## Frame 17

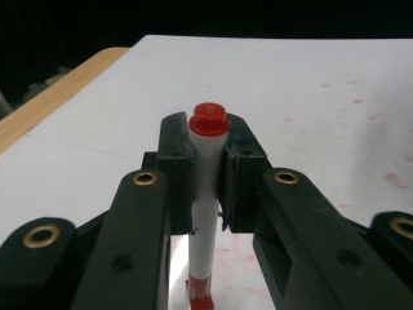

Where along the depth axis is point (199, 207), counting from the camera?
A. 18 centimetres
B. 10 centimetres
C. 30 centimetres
B. 10 centimetres
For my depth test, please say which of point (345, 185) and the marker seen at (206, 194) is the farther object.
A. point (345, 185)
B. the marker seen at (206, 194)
A. point (345, 185)
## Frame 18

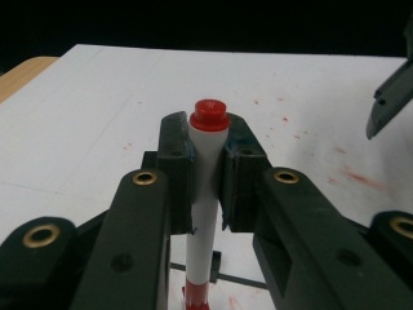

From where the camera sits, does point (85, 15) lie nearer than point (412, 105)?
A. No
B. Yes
A. No
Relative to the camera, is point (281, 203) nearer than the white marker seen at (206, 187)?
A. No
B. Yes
B. Yes
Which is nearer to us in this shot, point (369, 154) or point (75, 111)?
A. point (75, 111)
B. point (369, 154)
B. point (369, 154)
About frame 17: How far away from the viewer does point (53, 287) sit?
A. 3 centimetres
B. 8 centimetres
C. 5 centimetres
C. 5 centimetres
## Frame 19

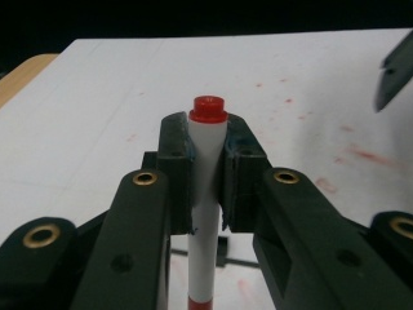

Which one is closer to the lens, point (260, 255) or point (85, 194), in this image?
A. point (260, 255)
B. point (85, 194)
A. point (260, 255)
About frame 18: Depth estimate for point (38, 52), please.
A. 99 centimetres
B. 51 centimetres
A. 99 centimetres
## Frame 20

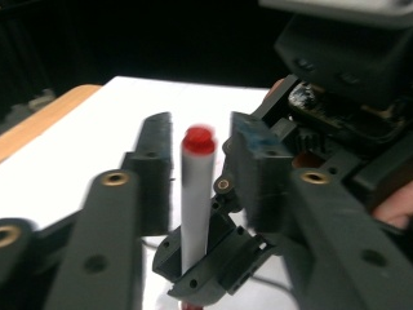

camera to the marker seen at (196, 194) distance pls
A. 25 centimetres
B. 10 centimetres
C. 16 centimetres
B. 10 centimetres
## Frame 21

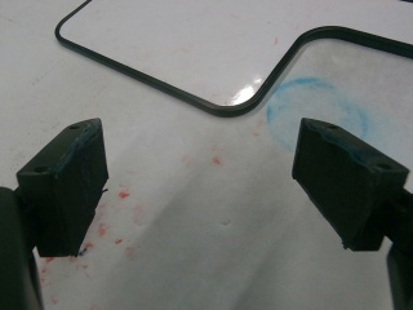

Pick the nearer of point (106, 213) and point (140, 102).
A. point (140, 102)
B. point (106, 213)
B. point (106, 213)
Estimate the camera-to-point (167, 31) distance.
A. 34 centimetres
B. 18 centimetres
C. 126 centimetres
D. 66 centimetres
B. 18 centimetres
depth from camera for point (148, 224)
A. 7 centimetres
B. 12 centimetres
B. 12 centimetres
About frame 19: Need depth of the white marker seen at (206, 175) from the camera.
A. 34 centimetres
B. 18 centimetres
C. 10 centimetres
C. 10 centimetres
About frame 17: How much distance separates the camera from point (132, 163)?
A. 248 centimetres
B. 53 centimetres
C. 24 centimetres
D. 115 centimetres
C. 24 centimetres
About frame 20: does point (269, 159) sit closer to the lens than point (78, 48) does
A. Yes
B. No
A. Yes
